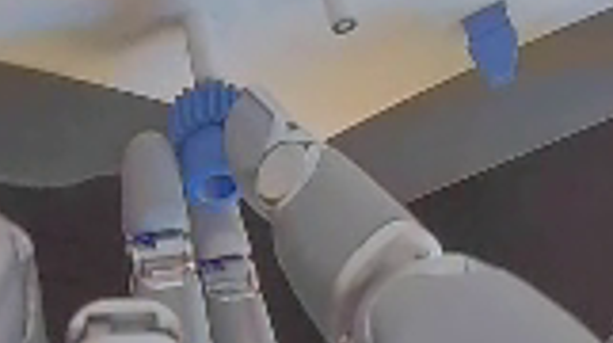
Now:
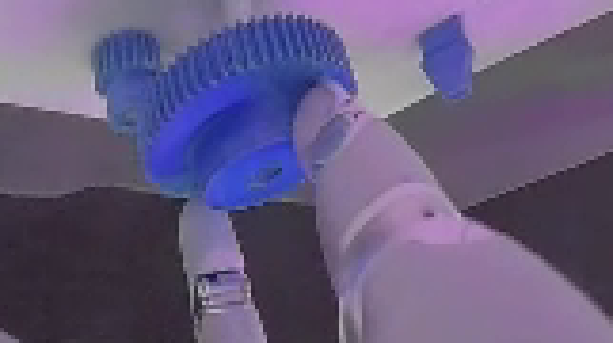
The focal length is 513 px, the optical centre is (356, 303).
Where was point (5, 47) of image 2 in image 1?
[65, 3]
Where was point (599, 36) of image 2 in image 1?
[606, 24]
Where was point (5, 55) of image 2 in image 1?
[62, 13]
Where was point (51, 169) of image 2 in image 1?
[63, 154]
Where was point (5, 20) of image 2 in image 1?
out of view
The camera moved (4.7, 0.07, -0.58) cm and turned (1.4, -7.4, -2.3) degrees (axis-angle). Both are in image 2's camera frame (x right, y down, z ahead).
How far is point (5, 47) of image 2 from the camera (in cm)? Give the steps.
In image 1: (65, 3)
Lens distortion: too large to triangulate
Estimated depth ≈ 12.1 cm
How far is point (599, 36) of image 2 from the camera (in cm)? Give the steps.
In image 1: (606, 24)
Lens distortion: too large to triangulate
Estimated depth ≈ 23.8 cm
